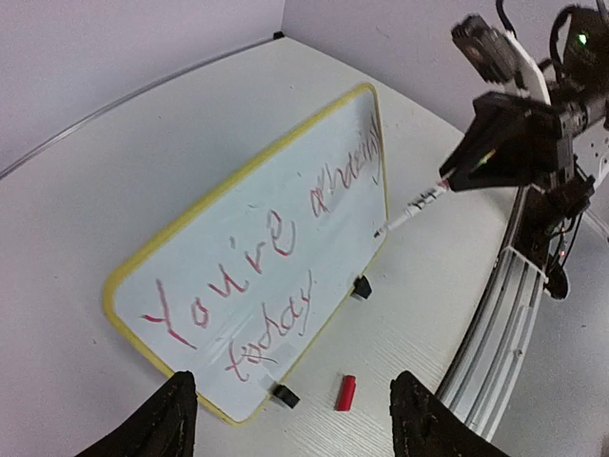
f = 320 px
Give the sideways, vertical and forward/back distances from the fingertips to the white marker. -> 10.3 cm right, 0.5 cm up and 16.0 cm forward, gripper frame.
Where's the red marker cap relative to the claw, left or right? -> Hmm, right.
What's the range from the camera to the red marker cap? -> I'd say 30.9 cm.
